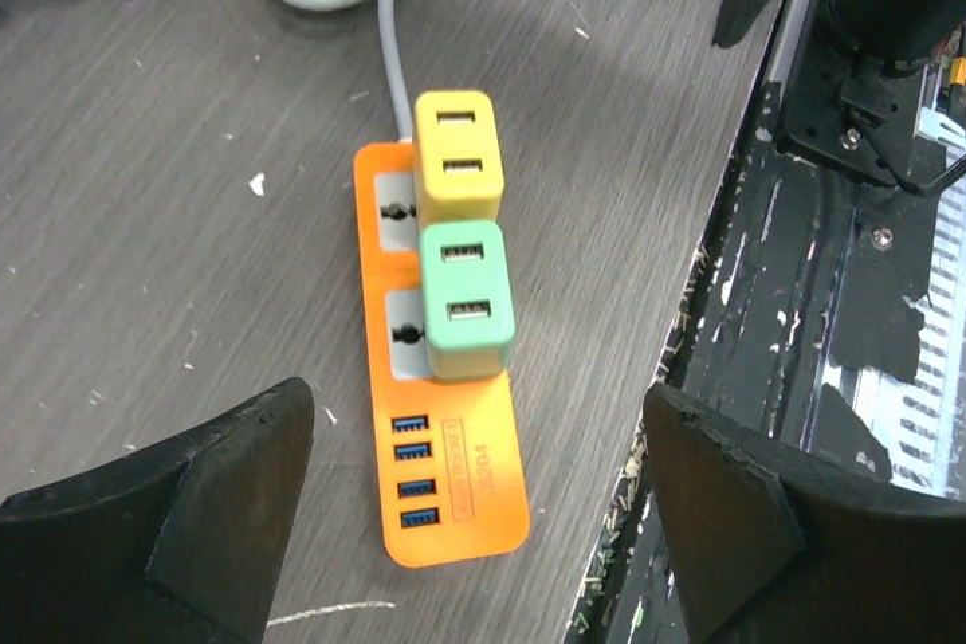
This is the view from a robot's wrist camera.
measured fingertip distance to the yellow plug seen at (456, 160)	0.076 m
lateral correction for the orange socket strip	left by 0.006 m
